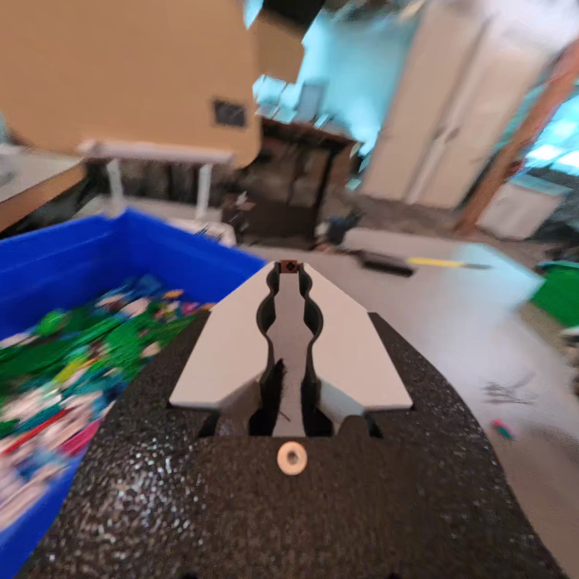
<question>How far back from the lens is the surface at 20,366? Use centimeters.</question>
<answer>22.4</answer>
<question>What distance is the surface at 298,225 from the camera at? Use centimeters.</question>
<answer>63.7</answer>
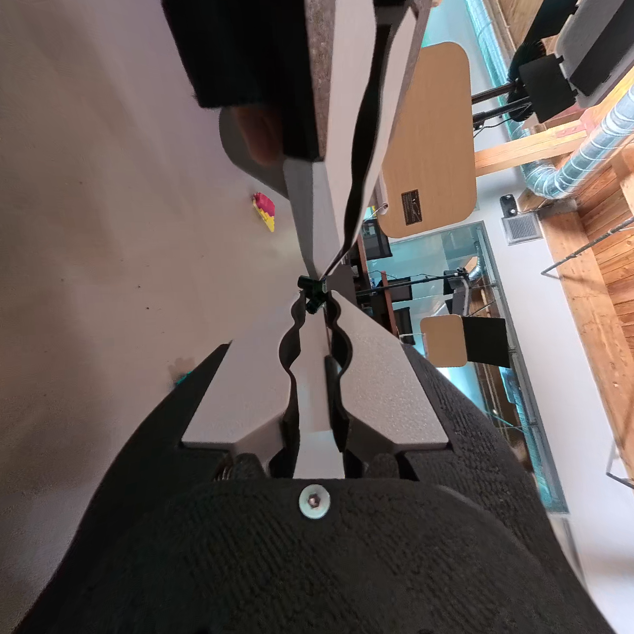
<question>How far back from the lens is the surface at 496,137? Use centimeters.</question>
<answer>384.5</answer>
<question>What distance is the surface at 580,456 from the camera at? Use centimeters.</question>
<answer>307.3</answer>
